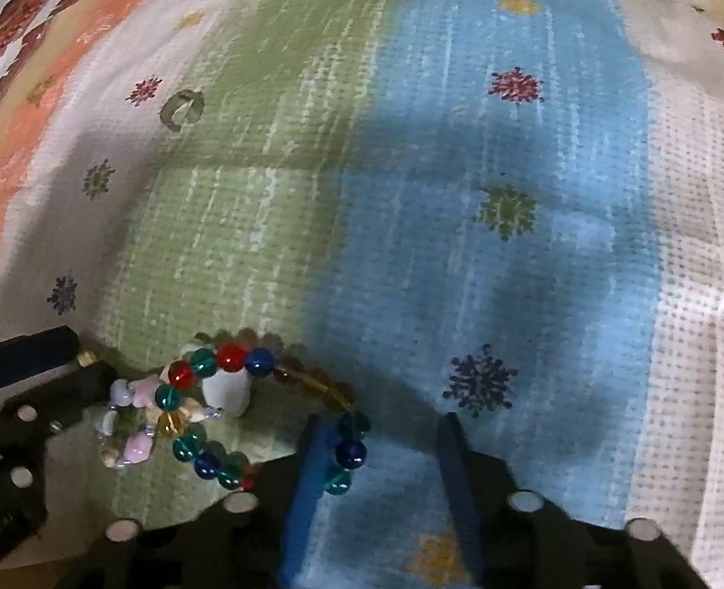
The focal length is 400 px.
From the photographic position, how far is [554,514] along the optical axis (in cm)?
6.5

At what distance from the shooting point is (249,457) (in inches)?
4.81

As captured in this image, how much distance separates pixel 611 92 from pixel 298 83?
0.138m

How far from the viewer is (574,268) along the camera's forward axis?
0.121 meters

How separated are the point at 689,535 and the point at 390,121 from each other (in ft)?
0.635

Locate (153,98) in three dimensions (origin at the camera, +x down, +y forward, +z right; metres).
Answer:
(-0.109, 0.179, -0.114)

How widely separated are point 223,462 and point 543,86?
0.191 metres

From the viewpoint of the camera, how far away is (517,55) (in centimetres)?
14.7

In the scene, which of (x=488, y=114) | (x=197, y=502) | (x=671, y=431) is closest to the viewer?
(x=671, y=431)

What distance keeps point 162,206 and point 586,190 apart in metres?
0.169

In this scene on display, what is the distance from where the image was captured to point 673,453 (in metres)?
0.098

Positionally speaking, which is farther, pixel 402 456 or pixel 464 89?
pixel 464 89

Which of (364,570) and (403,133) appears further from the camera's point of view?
(403,133)

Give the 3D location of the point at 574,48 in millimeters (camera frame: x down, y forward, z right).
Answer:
(-120, 145, 97)

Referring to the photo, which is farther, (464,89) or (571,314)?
(464,89)

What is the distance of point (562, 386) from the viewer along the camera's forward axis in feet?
0.368

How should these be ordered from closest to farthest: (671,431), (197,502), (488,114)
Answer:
(671,431) < (197,502) < (488,114)

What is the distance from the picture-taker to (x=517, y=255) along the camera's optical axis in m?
0.125

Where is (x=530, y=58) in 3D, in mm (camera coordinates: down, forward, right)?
(-108, 146, 73)

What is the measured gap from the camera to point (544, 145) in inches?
5.28

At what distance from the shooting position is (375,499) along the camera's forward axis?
11.2 centimetres

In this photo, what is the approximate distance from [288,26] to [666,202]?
196 millimetres

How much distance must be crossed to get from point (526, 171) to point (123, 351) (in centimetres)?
16.9
